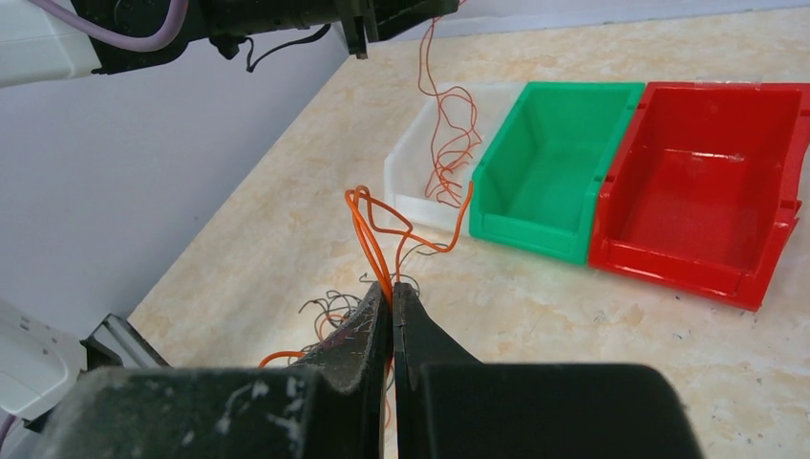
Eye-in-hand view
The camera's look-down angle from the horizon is 45°.
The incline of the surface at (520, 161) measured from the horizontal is 87°.
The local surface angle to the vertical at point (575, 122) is 0°.
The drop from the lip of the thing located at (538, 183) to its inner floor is 7.6 cm.
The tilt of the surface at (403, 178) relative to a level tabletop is 87°.
